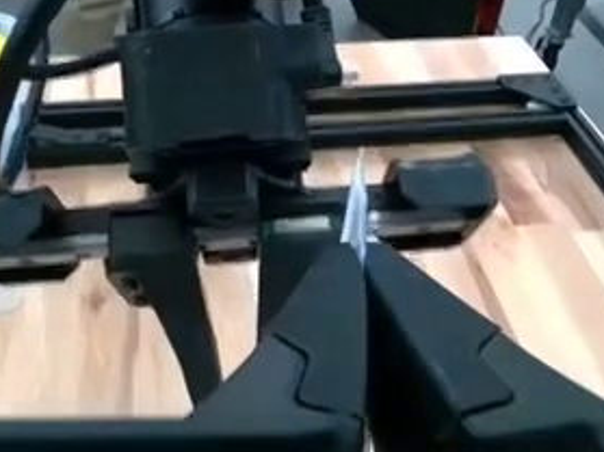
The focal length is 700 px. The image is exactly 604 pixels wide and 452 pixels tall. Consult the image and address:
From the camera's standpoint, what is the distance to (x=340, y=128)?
2.158ft

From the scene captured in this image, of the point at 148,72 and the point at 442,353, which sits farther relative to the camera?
the point at 148,72

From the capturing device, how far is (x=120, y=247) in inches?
8.85

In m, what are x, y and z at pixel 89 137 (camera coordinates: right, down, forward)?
(-0.190, -0.080, 0.618)

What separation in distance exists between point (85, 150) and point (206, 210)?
0.421 metres

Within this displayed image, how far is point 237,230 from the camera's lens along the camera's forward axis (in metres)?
0.239

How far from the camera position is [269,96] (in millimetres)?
201

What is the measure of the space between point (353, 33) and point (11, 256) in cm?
228.2

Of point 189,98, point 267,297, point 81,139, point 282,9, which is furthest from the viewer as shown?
point 81,139

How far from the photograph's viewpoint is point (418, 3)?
2200 mm

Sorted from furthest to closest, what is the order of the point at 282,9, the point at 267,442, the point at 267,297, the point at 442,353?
the point at 282,9
the point at 267,297
the point at 442,353
the point at 267,442

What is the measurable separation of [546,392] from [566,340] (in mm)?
485

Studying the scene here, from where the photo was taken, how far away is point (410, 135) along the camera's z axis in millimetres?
664

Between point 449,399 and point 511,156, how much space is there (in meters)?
0.632

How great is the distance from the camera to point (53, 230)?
0.237 m

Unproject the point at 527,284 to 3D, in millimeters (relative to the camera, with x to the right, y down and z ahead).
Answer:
(173, 44, 551)

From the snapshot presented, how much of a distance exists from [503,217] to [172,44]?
0.456 meters

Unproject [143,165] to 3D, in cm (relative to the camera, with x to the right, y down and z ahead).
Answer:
(-5.0, -2.0, 22.2)

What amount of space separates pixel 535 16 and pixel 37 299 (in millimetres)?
2420

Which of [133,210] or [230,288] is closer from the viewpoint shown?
[133,210]

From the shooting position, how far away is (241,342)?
490 mm

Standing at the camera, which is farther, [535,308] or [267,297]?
[535,308]

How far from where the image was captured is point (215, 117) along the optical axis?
0.202 metres
